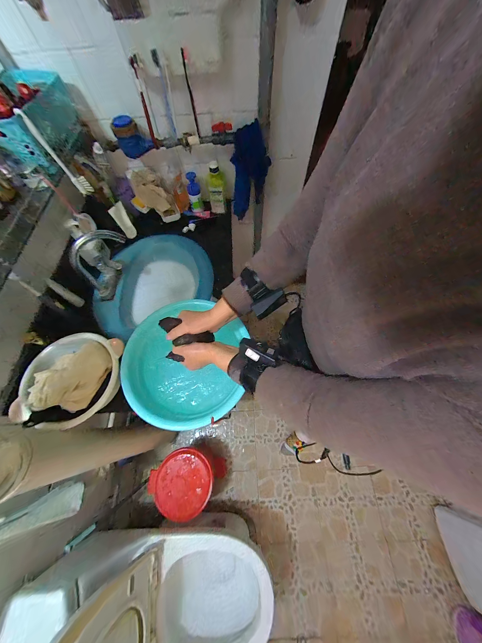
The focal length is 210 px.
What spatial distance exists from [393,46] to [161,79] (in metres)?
0.688

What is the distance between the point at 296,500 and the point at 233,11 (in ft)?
5.786

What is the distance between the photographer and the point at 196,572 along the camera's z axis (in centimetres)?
79.1

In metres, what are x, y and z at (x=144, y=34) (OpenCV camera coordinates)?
(-0.245, -0.728, 0.522)

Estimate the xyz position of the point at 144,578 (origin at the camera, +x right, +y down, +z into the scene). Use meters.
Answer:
(-0.277, 0.735, 0.588)

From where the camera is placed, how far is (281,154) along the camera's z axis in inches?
31.33

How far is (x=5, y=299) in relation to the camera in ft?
1.736

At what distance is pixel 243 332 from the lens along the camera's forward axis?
0.588 metres

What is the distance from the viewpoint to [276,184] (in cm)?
88.2

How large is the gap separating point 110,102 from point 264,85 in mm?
518

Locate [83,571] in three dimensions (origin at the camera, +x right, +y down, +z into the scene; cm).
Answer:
(-43.2, 68.7, 56.4)

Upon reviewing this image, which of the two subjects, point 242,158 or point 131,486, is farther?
point 131,486

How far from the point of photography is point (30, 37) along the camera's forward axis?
20.53 inches

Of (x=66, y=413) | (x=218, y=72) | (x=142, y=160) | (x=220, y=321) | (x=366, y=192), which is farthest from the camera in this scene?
(x=142, y=160)

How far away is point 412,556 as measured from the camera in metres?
0.908

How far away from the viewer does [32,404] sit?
480 millimetres

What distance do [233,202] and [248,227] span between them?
13.4cm

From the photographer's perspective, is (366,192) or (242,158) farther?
(242,158)

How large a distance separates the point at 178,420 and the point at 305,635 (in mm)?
1163

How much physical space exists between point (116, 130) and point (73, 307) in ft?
1.850

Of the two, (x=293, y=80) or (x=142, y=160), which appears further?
(x=142, y=160)

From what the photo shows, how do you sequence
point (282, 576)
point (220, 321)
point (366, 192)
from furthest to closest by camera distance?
point (282, 576), point (220, 321), point (366, 192)

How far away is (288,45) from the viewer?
55.1 centimetres
